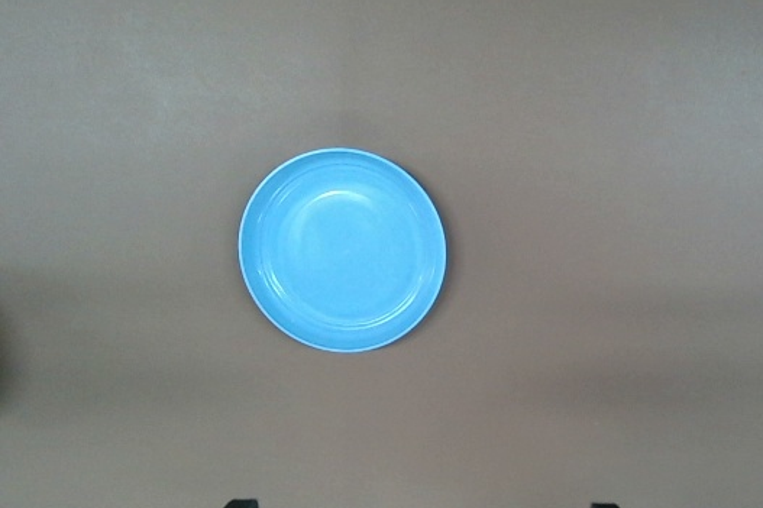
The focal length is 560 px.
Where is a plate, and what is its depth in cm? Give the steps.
Pixel: (342, 245)
Opposite edges: (239, 249), (445, 249)
Size in pixels = 445 - 239 = 206 px
Actual size: about 19.7 cm
Distance = focal length * actual size / size in pixels = 560 * 19.7 / 206 = 53.6 cm
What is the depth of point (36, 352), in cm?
57.9
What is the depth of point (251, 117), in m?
0.529
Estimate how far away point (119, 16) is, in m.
0.504
